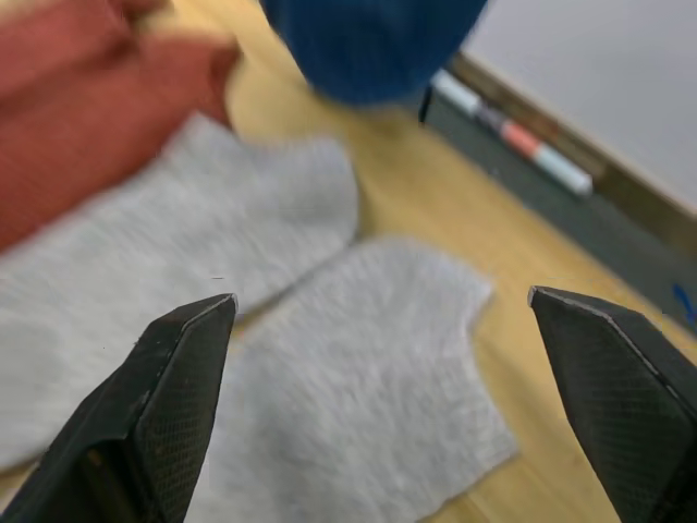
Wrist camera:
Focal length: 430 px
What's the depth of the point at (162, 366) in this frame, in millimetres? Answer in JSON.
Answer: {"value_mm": 66}
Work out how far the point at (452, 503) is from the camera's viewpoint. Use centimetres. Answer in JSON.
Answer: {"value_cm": 12.7}
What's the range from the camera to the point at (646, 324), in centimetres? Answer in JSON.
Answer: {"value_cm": 7.3}
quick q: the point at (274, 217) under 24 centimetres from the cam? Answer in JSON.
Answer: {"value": true}
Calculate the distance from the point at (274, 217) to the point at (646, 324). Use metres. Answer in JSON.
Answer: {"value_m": 0.133}
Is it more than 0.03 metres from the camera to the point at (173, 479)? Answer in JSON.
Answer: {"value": true}
